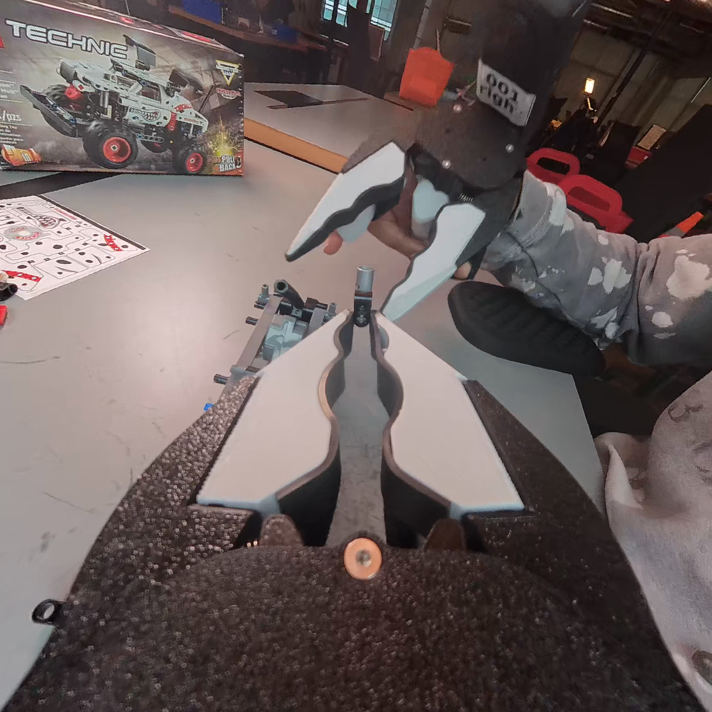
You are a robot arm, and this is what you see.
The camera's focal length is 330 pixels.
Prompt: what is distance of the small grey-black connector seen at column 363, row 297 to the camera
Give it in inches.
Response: 5.6 in

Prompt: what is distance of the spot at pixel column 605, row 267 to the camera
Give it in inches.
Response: 13.0 in

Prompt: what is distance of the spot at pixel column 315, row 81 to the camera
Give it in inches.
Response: 141.6 in

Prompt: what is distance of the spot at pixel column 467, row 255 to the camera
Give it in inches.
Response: 7.7 in

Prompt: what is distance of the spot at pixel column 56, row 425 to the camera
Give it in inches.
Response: 7.3 in

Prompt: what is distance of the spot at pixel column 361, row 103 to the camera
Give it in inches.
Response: 46.5 in

